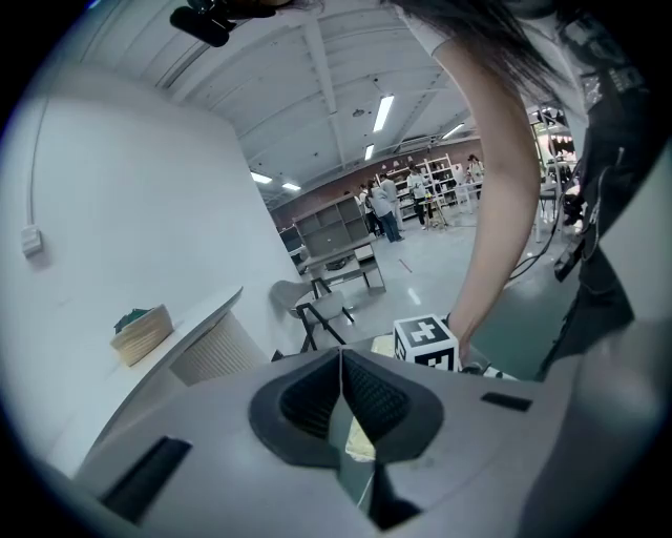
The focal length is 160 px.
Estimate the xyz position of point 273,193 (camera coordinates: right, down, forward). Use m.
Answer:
(-1.928, -2.333, 4.353)

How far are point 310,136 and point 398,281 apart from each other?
3279 mm

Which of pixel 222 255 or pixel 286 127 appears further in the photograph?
pixel 286 127

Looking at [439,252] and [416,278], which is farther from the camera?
[439,252]

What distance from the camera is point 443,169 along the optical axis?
437.3 cm

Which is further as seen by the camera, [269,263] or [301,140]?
[301,140]

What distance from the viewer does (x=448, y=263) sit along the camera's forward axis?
198.2 centimetres

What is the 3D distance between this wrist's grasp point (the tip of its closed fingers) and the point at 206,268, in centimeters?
110.0

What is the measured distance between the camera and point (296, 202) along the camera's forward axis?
4.826 metres

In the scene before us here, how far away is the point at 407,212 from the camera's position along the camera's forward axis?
481.3 centimetres

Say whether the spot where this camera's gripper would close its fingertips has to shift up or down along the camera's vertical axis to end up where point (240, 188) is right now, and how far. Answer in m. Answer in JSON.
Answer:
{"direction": "up", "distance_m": 0.898}

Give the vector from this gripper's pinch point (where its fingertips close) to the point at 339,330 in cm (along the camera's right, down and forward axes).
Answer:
(2.3, 62.9, 162.1)

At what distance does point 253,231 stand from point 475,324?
1.666 m

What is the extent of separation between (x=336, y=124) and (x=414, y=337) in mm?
3445

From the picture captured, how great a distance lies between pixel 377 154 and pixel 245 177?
4760 millimetres

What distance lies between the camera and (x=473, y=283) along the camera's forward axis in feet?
0.585

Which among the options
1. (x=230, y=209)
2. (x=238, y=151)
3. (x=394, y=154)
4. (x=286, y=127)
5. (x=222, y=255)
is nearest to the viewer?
(x=222, y=255)

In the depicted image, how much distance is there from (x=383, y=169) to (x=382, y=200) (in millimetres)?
2200

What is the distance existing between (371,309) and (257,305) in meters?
1.251

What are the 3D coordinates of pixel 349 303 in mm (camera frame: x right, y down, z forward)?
(167, 451, 2143)

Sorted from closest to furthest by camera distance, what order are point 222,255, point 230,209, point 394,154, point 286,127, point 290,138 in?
point 222,255, point 230,209, point 286,127, point 290,138, point 394,154

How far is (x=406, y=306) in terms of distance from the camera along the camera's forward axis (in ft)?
5.365

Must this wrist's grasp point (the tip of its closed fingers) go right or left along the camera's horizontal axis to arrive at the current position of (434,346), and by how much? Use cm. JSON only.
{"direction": "right", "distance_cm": 10.5}

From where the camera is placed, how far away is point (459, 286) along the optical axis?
4.988 feet

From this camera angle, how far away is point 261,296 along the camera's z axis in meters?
1.261

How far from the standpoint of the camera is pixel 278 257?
1.730 m

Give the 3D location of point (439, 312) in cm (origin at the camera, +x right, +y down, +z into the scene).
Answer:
(99.1, 40.9, 135.2)
